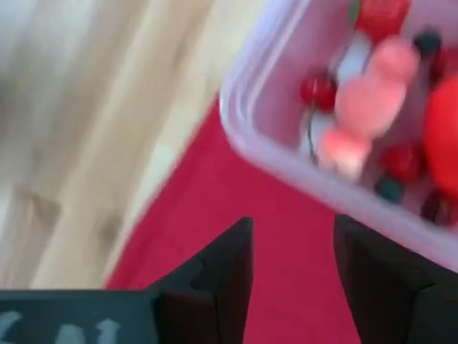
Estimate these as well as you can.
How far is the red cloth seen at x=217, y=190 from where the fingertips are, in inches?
3.4 inches
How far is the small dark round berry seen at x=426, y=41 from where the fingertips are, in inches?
5.5 inches
